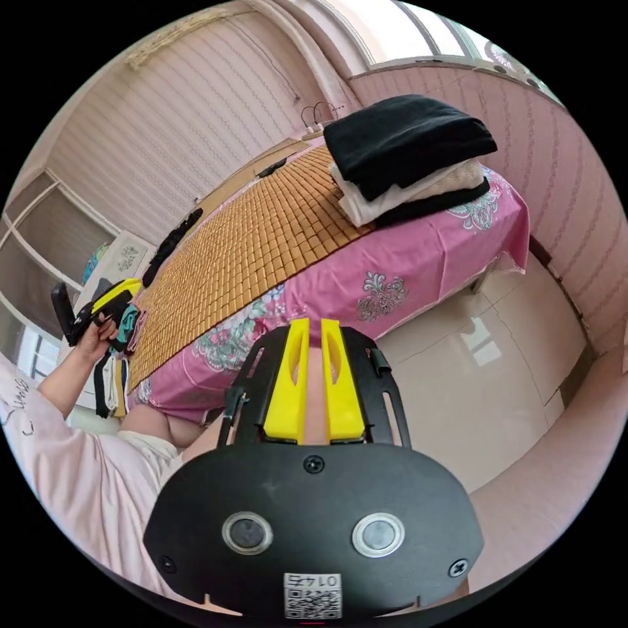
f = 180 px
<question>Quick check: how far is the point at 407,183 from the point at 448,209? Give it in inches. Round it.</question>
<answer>Estimated: 5 inches.</answer>
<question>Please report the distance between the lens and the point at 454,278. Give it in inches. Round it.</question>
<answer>Estimated at 14 inches.</answer>
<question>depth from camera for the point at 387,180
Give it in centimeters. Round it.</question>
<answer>About 22 centimeters from the camera.</answer>
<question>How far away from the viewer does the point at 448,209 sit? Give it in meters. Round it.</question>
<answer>0.27 meters, roughly.</answer>
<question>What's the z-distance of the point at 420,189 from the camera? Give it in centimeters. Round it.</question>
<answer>22 centimeters.</answer>
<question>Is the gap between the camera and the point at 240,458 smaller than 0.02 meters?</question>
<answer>No.</answer>
